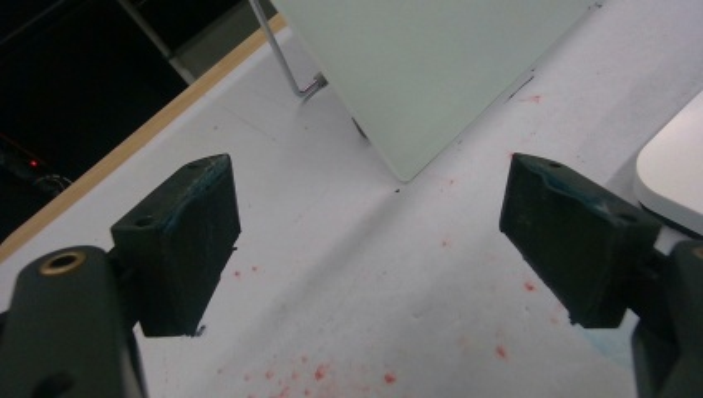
Query: How far is the surface at (546, 37) from where the picture was taken (m)?
Result: 0.223 m
Query: Estimate the real-world distance between the surface at (257, 141) and the surface at (546, 37). Measure in m.
Result: 0.216 m
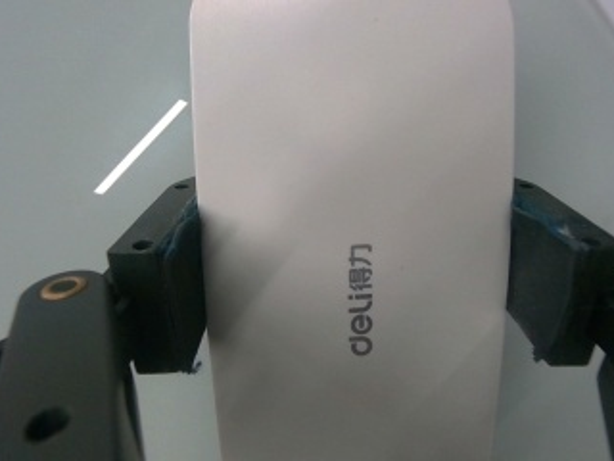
Query: How far is the surface at (246, 64) from where the picture was taken (m)?
Result: 0.089 m
Query: Estimate the real-world distance between the surface at (517, 210) and the surface at (409, 360). Measure in m.
Result: 0.042 m
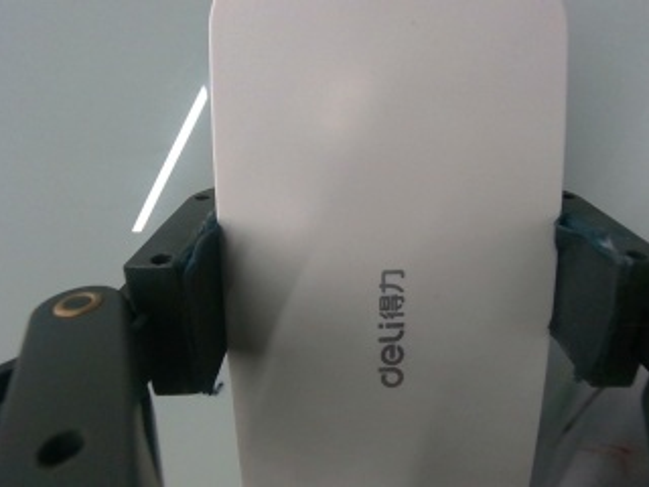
Query: How far is the surface at (240, 45) from where the picture was taken (m)?
Result: 0.085 m
Query: Estimate the real-world distance between the surface at (501, 94) and the surface at (339, 78). Measure in m.
Result: 0.032 m
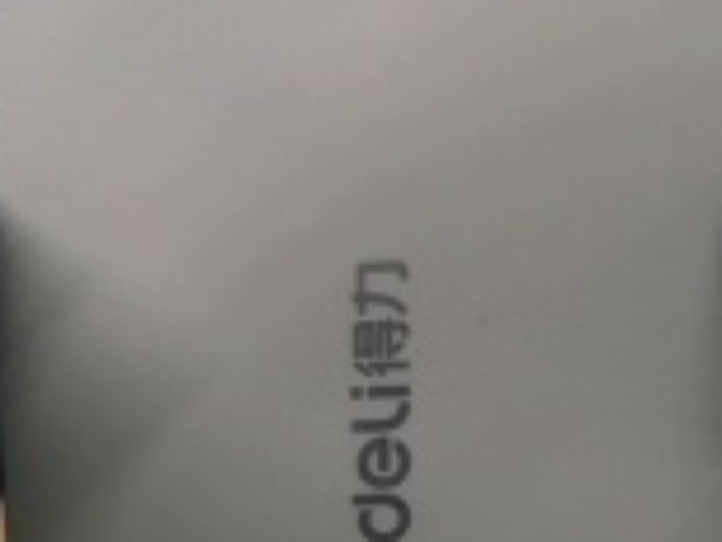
Query: How far is the surface at (526, 412) from where the picture was taken (m)?
Result: 0.096 m
Query: Estimate the real-world distance between the surface at (186, 407) and the surface at (653, 492). Measure in m.
Result: 0.044 m
